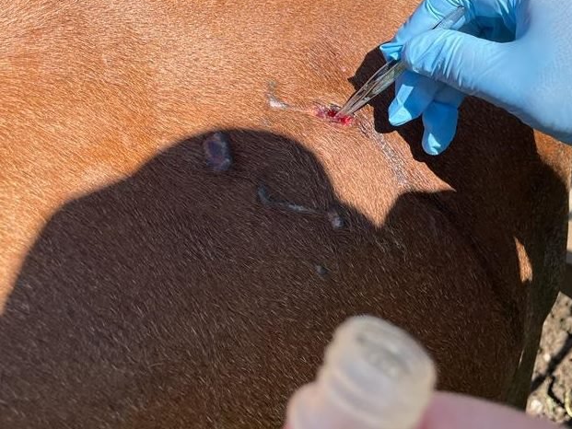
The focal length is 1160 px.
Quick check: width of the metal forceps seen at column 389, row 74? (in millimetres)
12 mm
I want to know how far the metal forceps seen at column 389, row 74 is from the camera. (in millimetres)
729 mm
